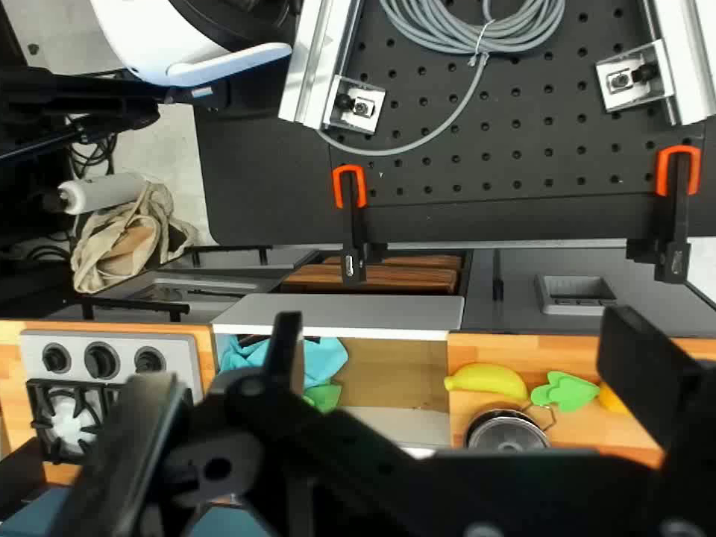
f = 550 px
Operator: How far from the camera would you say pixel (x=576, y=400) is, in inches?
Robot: Measured from the camera, pixel (x=576, y=400) is 25in away.
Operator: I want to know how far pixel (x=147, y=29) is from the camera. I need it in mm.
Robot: The camera is separated from pixel (x=147, y=29) by 440mm.
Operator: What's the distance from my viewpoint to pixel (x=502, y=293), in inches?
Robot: Pixel (x=502, y=293) is at a depth of 33in.
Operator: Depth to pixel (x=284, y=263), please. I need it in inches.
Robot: Pixel (x=284, y=263) appears at a camera distance of 49in.
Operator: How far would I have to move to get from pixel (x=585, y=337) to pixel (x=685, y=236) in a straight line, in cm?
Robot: Taking depth into account, pixel (x=585, y=337) and pixel (x=685, y=236) are 23cm apart.
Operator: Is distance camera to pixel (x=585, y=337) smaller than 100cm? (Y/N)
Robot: Y
